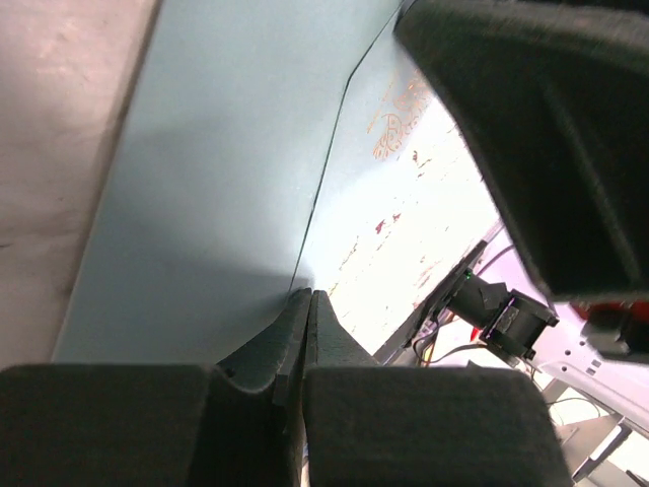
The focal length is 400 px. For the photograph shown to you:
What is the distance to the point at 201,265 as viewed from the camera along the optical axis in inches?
3.61

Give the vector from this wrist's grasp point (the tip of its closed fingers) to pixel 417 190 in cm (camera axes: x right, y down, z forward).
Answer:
(5.0, -4.7, 4.3)

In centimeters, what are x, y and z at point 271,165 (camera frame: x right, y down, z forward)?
(-1.3, -1.9, 9.1)

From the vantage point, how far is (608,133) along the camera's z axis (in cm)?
7.8

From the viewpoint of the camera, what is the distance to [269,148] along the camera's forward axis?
87 mm

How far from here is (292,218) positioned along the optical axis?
11.2 cm

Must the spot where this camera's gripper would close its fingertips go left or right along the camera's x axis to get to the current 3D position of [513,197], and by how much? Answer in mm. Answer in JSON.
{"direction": "right", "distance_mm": 53}

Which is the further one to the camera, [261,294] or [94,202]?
[261,294]

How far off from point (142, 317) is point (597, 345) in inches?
4.24

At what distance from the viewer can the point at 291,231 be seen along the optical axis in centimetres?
11.6

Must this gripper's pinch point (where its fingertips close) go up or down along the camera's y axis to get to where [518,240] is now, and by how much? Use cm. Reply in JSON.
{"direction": "up", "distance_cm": 2.1}

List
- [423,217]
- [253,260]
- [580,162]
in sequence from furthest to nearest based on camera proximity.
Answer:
[423,217]
[253,260]
[580,162]

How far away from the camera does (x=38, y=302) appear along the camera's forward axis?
65mm

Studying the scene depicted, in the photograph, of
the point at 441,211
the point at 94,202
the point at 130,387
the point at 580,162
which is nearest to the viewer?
the point at 130,387

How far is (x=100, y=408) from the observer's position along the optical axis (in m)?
0.031

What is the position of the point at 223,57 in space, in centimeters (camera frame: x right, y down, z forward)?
(-1.7, -3.2, 6.5)

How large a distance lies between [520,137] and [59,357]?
0.356 ft

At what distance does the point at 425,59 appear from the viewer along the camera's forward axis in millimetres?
98

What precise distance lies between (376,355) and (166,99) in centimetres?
37.8

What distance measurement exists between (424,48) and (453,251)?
0.342 m

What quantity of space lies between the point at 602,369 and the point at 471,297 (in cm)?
16.8

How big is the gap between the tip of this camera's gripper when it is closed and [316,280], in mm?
9

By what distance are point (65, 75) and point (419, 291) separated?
36.6 centimetres

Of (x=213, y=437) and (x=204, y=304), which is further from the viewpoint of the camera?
(x=204, y=304)

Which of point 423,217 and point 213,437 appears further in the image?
point 423,217

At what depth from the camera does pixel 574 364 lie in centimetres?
42.7

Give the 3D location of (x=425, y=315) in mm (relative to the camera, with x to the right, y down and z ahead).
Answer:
(121, 83, 495)
